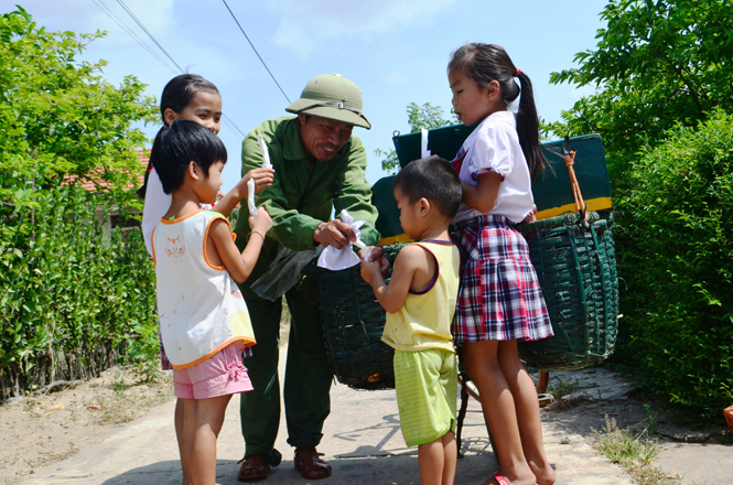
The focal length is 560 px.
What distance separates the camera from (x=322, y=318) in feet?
7.83

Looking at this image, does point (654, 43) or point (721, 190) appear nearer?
point (721, 190)

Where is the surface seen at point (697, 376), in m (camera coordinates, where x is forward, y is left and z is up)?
(2.97, -1.76, -0.71)

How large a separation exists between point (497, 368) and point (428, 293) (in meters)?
0.44

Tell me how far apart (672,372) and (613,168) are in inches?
74.7

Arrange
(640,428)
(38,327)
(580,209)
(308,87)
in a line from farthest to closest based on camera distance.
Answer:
(38,327) → (640,428) → (308,87) → (580,209)

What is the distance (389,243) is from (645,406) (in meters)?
1.95

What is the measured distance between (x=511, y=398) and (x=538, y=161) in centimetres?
98

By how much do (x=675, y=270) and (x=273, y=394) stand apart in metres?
2.30

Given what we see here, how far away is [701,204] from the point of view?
3023 mm

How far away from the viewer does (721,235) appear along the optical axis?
289cm

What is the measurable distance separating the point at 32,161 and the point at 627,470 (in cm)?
450

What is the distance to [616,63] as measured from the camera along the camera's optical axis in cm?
519

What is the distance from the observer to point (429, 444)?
80.0 inches

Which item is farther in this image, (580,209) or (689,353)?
(689,353)

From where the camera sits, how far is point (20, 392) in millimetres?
4438

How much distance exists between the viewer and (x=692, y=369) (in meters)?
3.04

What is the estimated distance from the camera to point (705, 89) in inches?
190

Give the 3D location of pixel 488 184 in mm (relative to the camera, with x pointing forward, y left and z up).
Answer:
(2152, -471, 223)

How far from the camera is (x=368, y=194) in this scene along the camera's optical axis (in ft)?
8.91

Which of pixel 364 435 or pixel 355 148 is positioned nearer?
pixel 355 148

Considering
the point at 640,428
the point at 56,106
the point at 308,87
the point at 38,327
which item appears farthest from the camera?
the point at 56,106

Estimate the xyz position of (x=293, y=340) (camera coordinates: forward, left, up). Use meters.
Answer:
(2.94, 0.38, -0.51)
